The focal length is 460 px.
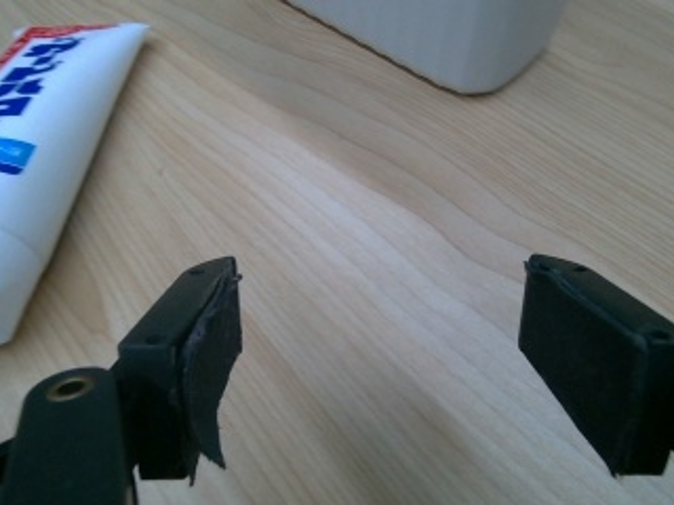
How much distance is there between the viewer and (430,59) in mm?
190

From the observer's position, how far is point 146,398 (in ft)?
0.216

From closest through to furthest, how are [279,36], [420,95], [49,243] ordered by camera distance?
1. [49,243]
2. [420,95]
3. [279,36]

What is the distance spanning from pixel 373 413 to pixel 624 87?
17.8 cm

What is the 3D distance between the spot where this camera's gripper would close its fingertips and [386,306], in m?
0.039

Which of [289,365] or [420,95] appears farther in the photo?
[420,95]

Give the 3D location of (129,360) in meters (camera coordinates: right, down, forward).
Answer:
(-0.029, 0.015, 0.065)

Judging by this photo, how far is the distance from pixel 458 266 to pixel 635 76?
131 mm

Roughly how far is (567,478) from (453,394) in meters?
0.036

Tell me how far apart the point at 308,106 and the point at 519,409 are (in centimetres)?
14.2

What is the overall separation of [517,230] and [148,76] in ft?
0.566

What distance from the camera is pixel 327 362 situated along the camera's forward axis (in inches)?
5.54

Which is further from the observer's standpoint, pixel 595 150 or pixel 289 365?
pixel 595 150

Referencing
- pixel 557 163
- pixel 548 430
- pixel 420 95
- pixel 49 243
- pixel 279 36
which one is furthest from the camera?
pixel 279 36

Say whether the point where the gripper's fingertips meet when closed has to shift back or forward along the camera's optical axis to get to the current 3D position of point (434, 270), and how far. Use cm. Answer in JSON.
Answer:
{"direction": "forward", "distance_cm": 4.3}

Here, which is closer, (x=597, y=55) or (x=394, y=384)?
(x=394, y=384)

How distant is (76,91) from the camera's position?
0.171m

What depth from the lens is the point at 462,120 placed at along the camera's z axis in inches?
7.46

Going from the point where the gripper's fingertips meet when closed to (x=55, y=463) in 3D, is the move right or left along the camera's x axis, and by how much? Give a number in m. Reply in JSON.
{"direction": "left", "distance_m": 0.042}

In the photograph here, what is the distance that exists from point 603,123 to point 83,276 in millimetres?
209

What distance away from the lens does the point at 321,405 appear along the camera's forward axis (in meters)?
0.134

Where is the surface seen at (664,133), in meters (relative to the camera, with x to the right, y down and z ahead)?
(0.133, -0.048, 0.183)

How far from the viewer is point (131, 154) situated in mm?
185

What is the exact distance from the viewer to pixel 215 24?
0.226 m

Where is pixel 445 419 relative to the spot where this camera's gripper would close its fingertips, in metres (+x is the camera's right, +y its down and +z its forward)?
(0.021, 0.040, 0.019)

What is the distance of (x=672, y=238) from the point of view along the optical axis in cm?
15.9

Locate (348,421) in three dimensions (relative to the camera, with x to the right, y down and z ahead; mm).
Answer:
(3, 49, 132)
